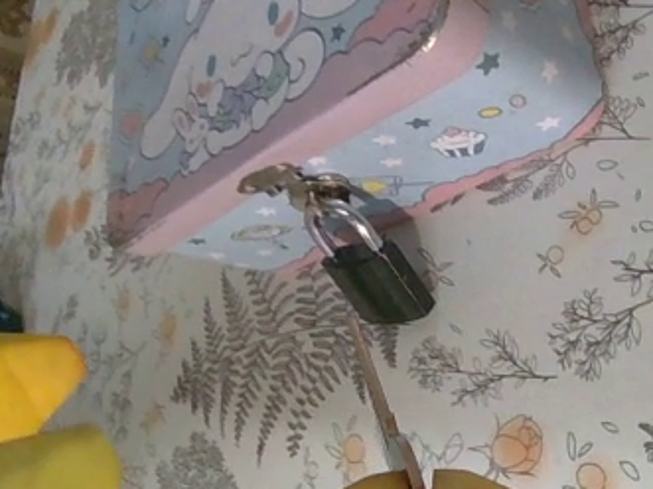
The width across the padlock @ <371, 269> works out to 0.02m.
